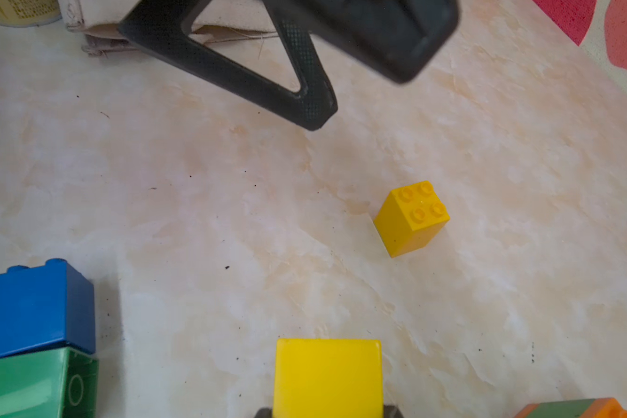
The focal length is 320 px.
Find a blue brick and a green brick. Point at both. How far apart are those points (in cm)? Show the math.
Blue brick: at (41, 301), depth ≈ 15.0 cm
Green brick: at (19, 397), depth ≈ 13.2 cm
Offset in the image plane ≈ 3.5 cm
Depth offset = 15.0 - 13.2 = 1.8 cm
Straight-line distance = √(offset in the image plane² + depth offset²) = √(3.5² + 1.8²) = 3.9 cm
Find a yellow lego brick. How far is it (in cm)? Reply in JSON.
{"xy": [329, 389], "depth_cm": 8.7}
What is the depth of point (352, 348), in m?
0.092
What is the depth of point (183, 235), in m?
0.212
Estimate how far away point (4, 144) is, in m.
0.215
